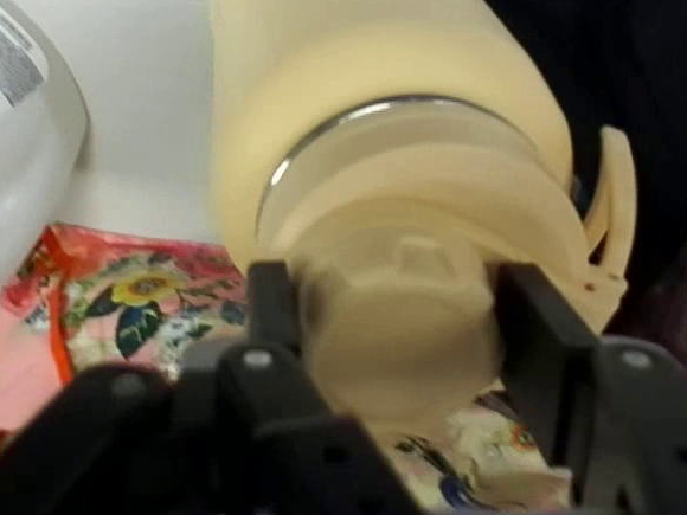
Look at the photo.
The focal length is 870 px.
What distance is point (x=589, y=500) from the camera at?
I'd estimate 12.9 cm.
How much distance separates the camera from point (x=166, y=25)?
Approximately 50.2 cm.
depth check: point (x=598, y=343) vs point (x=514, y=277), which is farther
That would be point (x=514, y=277).
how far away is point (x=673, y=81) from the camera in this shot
Somewhere near 42.3 cm.
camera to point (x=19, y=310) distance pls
Depth: 57.9 cm.
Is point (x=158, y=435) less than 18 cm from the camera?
Yes
